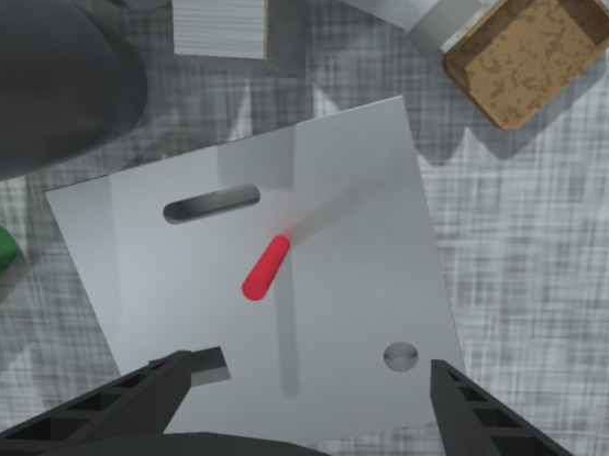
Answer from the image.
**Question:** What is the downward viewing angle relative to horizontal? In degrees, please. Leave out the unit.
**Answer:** 71

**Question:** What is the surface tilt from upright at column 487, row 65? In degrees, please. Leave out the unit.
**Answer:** 90

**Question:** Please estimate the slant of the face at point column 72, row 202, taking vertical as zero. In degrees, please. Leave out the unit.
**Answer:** 90

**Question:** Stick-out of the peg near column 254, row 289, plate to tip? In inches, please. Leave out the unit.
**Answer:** 1.6

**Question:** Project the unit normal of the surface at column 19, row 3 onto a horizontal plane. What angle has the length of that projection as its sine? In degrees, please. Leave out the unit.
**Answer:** 89

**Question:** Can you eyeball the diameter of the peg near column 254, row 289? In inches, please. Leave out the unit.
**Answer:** 0.3

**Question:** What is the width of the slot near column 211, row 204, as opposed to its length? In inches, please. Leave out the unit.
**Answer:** 0.4

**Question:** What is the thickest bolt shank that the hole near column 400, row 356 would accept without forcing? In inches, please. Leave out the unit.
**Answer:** 0.6

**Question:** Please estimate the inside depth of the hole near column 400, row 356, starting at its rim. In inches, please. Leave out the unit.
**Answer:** 0.3

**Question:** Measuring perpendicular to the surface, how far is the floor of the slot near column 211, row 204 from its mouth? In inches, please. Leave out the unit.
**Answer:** 0.7

